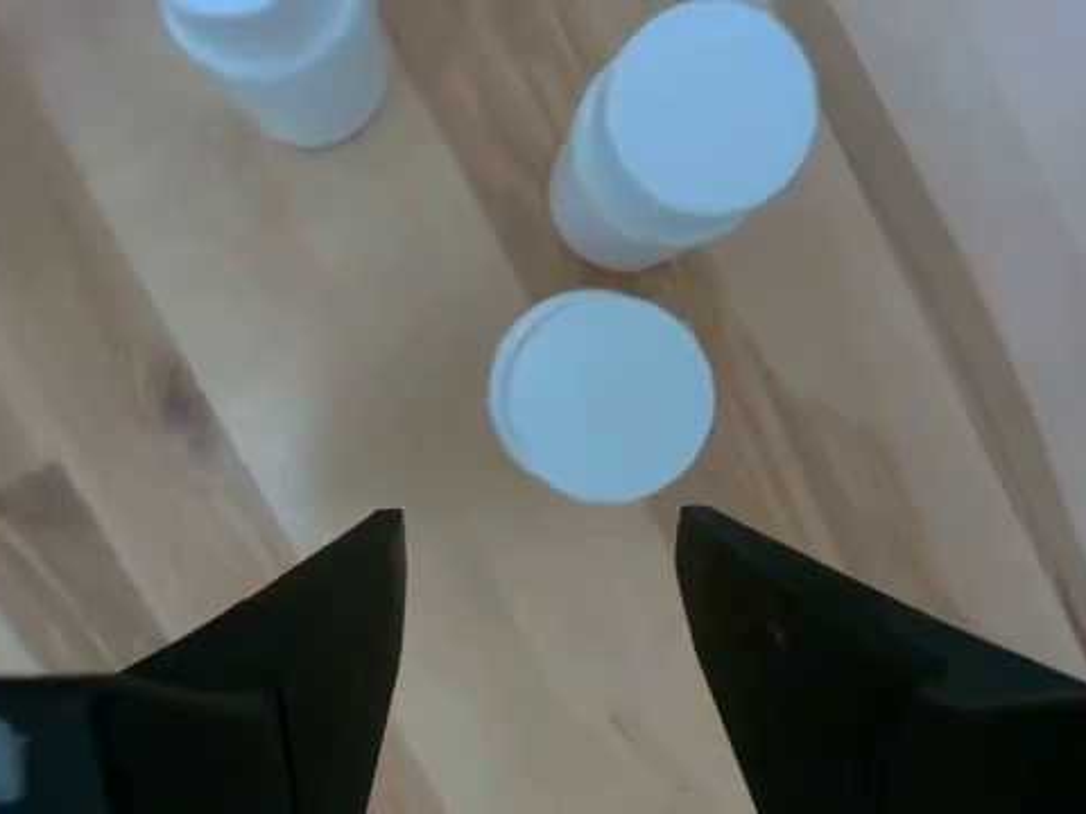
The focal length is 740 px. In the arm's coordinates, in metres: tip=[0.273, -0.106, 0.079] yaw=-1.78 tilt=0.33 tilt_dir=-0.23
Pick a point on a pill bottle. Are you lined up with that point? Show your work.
Pill bottle: at (602, 394)
Going straight down, the gripper lands at: (520, 480)
Error right in the picture ≈ 0.010 m
Error up in the picture ≈ 0.022 m
Picture right, in the arm's axes = (cos(yaw), sin(yaw)) = (cos(-1.78), sin(-1.78)) = (-0.208, -0.978)
Picture up, in the arm's axes = (-sin(yaw), cos(yaw)) = (0.978, -0.208)
Move = error right × picture right + error up × picture up = 0.010 × (-0.208, -0.978) + 0.022 × (0.978, -0.208) = (0.019, -0.014) m
New position = tip + move = (0.273, -0.106) + (0.019, -0.014) = (0.292, -0.120) m
Distance to move = √(0.019² + (-0.014)²) = 0.024 m
Lined up (within 0.02 m)? 0.024 ≥ 0.02, so no
